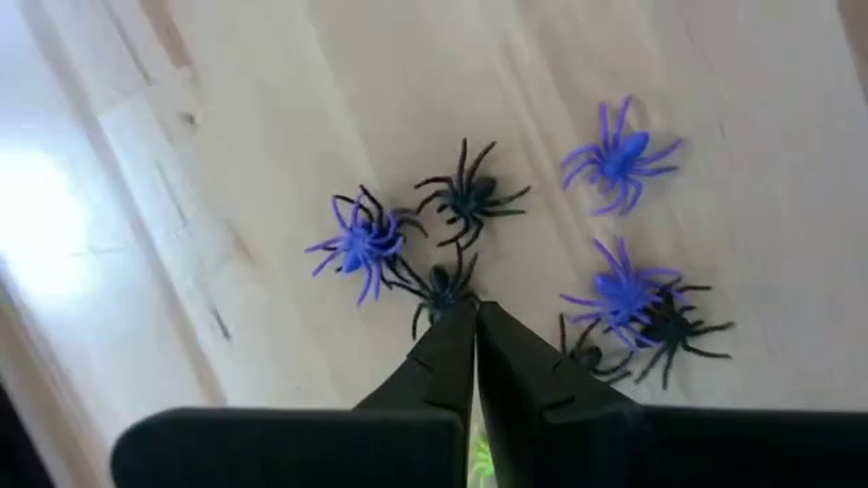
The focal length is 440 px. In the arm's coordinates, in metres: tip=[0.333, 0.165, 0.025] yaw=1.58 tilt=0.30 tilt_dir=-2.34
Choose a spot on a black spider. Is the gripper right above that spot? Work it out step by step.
Black spider: pixel (437, 288)
Going straight down, the gripper lands at: (490, 293)
Error right in the picture ≈ -0.017 m
Error up in the picture ≈ 0.002 m
Picture right, in the arm's axes = (cos(yaw), sin(yaw)) = (cos(1.58), sin(1.58)) = (-0.009, 1.000)
Picture up, in the arm's axes = (-sin(yaw), cos(yaw)) = (-1.000, -0.009)
Move = error right * picture right + error up * picture up = -0.017 * (-0.009, 1.000) + 0.002 * (-1.000, -0.009) = (-0.002, -0.017) m
New position = tip + move = (0.333, 0.165) + (-0.002, -0.017) = (0.331, 0.148) m
Distance to move = sqrt((-0.002)^2 + (-0.017)^2) = 0.017 m
Lined up (within 0.02 m)? 0.017 < 0.02, so yes
